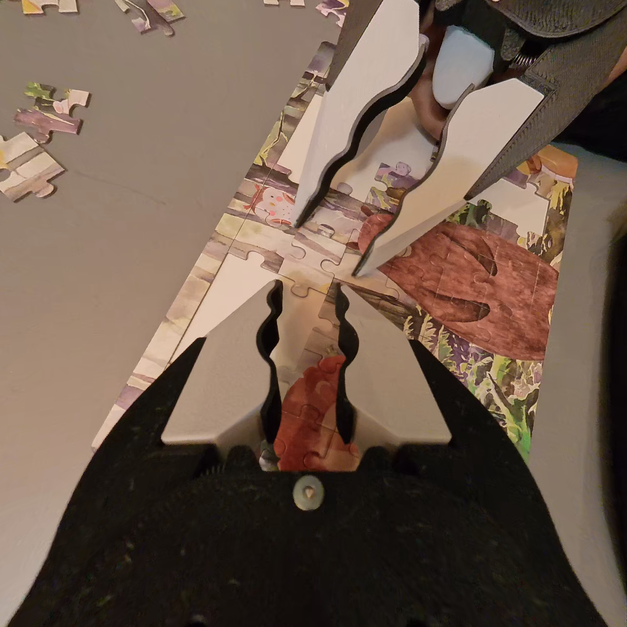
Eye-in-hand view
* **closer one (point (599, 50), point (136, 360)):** point (599, 50)
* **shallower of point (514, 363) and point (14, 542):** point (14, 542)
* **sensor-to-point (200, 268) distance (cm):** 15.0
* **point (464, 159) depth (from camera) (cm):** 11.2
